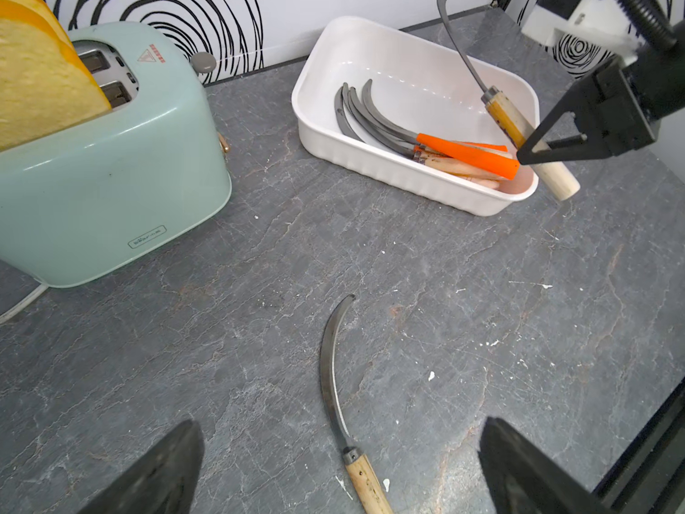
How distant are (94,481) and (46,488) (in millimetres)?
39

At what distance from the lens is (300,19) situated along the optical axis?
0.528 m

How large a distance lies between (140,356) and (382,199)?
352 millimetres

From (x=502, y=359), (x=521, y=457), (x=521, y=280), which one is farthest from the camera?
(x=521, y=280)

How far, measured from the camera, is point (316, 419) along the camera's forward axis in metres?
0.326

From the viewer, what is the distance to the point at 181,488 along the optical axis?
0.081 meters

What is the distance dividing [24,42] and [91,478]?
32.9 centimetres

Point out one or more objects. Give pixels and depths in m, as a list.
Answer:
- curved grey-bladed sickle [510,119]: 0.323 m
- white ribbed plastic tub [384,174]: 0.433 m
- table [253,373]: 0.334 m

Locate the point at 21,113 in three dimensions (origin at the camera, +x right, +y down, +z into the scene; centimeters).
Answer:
(-22.3, -9.3, 21.0)

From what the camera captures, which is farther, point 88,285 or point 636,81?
point 88,285

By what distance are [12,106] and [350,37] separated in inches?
18.00

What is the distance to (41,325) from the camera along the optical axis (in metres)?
0.319

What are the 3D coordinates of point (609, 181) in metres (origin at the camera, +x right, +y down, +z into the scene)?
(0.473, -0.126, 0.543)

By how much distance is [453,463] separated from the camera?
330 millimetres

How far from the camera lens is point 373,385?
13.74 inches

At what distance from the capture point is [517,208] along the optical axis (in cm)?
48.7

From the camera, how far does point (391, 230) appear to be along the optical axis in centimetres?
43.3

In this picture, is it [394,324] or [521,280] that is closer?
[394,324]
